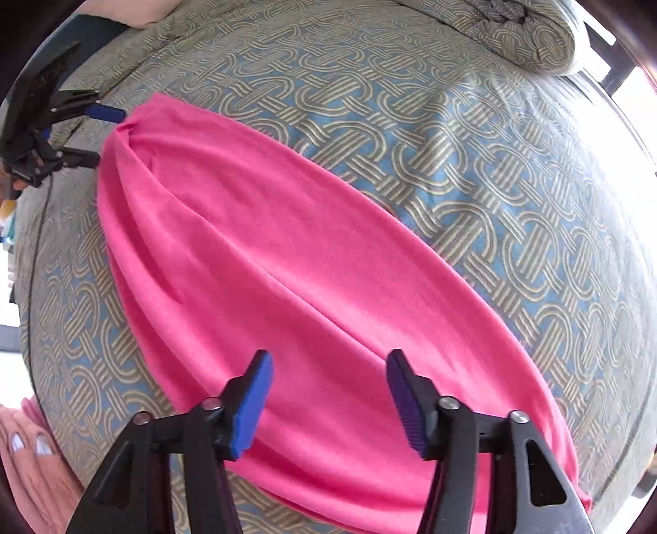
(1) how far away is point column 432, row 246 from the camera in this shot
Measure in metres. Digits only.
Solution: 0.175
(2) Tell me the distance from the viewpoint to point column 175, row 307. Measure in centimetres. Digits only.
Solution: 14.7
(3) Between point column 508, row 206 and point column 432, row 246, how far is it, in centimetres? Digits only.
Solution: 10.5
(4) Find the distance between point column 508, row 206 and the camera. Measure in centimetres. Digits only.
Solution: 18.6
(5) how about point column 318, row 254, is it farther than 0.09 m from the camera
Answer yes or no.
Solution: Yes.
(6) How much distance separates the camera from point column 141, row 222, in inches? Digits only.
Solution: 6.2
